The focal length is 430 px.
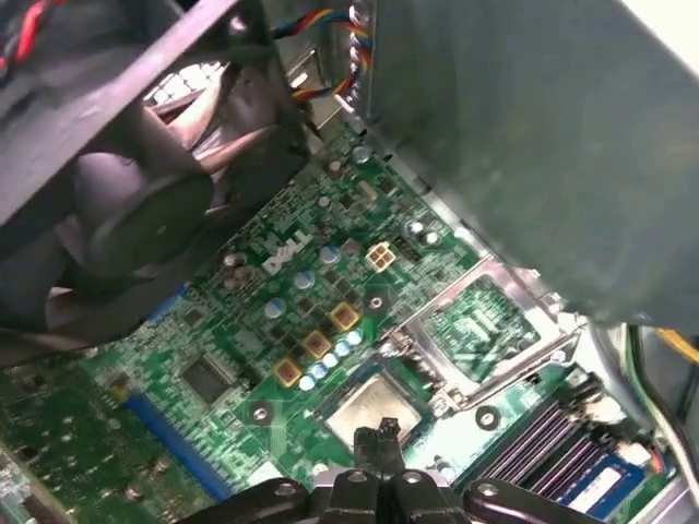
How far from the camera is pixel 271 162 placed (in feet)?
0.460

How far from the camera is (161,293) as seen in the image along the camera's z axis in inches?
5.89

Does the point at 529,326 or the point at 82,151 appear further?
the point at 529,326

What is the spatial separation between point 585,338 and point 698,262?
12.7 centimetres

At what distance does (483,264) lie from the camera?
198mm

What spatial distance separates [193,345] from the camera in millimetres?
204

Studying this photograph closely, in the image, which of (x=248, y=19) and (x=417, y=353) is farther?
(x=417, y=353)

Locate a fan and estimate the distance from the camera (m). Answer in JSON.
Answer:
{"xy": [131, 218], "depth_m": 0.095}

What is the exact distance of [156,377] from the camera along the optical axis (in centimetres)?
20.4

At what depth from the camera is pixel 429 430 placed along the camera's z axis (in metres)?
0.201

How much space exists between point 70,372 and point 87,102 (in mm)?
154

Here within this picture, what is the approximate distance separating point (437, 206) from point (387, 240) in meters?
0.032

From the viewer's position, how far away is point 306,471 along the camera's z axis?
20.1 centimetres

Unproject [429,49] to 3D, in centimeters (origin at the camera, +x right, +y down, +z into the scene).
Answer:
(2.2, -6.0, 11.8)

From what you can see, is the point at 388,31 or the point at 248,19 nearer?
the point at 248,19

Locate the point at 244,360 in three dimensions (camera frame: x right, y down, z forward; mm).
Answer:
(-49, 44, 204)

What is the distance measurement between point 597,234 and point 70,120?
12.7 centimetres

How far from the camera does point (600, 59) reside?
76mm
